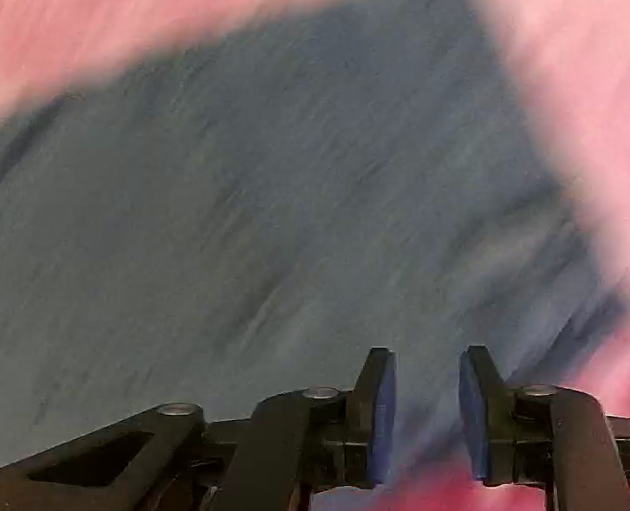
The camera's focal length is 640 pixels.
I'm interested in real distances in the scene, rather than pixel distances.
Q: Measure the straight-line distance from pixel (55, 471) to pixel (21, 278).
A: I'd say 16.9 centimeters.
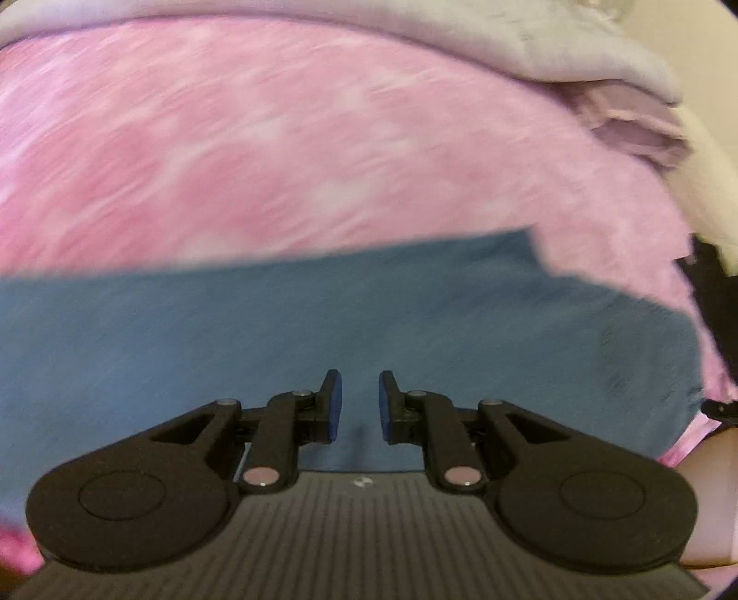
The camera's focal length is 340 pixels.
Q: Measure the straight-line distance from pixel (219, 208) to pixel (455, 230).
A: I'd say 21.7 centimeters.
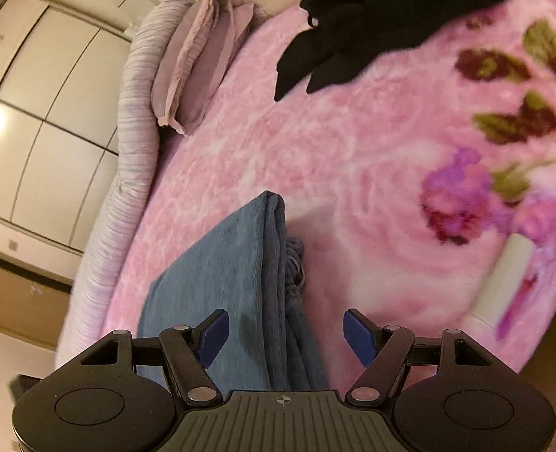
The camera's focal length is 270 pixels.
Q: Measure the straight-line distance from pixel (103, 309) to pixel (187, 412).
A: I'd say 92.2 centimeters.
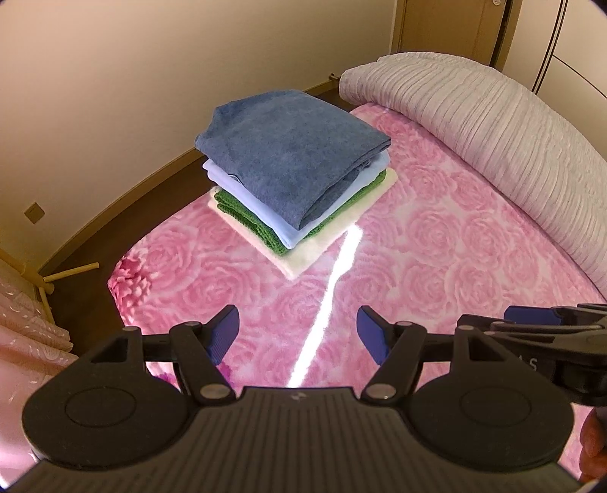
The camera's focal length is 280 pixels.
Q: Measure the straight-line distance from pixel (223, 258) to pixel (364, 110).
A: I'd say 59.6 centimeters.
